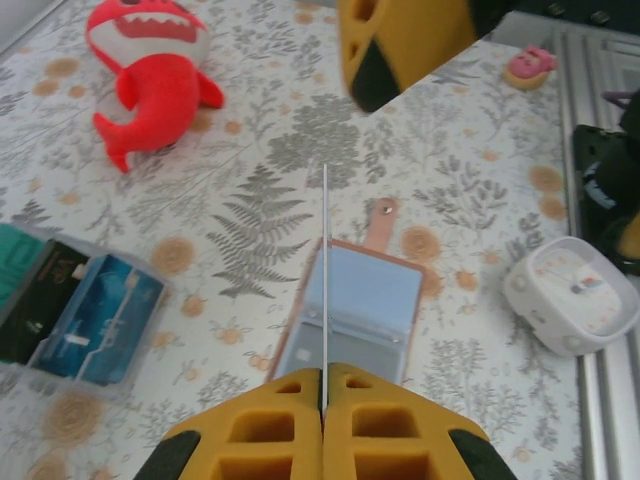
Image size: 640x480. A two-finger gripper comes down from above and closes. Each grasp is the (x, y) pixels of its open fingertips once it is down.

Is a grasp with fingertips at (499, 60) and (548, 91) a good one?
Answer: Yes

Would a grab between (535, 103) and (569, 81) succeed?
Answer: No

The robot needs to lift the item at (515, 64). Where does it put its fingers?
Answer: [[498, 63], [553, 85]]

